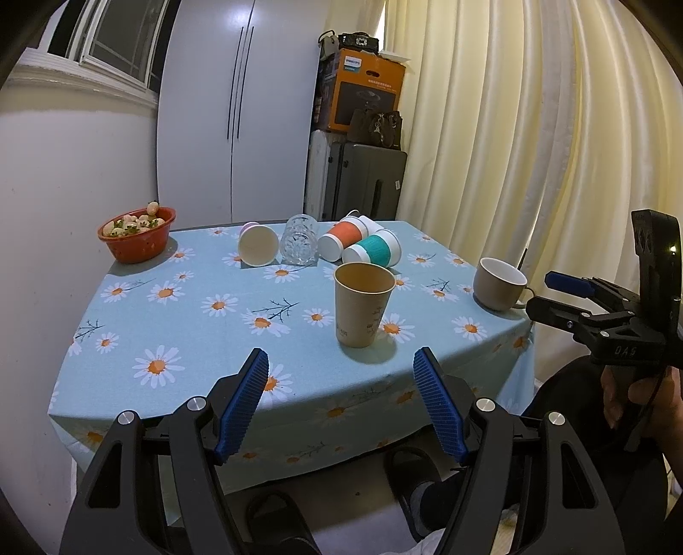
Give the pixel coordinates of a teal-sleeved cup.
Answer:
[372,252]

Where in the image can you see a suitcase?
(366, 179)

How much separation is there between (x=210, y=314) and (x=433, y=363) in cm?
31.7

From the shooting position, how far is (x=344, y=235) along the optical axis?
491 millimetres

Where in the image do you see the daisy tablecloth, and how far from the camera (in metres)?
(192, 324), 0.307 metres

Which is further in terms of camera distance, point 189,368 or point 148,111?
point 148,111

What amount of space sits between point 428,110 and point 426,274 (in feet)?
3.680

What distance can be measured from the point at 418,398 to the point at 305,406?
187 mm

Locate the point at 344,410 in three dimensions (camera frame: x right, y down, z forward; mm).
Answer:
(2, 144, 283)

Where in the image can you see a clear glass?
(299, 244)

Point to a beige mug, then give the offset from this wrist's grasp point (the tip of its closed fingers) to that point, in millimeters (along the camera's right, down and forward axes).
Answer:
[498,283], offset (262, -38, 259)

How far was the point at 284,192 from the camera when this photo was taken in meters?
1.674

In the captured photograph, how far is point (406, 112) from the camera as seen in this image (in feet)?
4.203

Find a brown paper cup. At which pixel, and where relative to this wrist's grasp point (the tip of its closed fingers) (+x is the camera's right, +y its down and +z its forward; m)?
(362, 308), offset (0.020, -0.011, 0.147)

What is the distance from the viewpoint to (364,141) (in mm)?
1257

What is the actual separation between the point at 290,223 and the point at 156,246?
0.279 m

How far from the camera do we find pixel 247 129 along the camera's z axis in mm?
1350

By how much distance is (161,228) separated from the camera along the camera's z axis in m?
0.403

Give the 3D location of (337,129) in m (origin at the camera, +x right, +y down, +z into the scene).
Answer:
(-0.032, -0.892, 1.325)

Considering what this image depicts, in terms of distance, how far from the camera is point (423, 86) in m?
1.082

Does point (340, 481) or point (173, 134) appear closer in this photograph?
point (340, 481)

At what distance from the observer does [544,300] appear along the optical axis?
0.152 meters

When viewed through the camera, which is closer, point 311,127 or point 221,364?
point 221,364
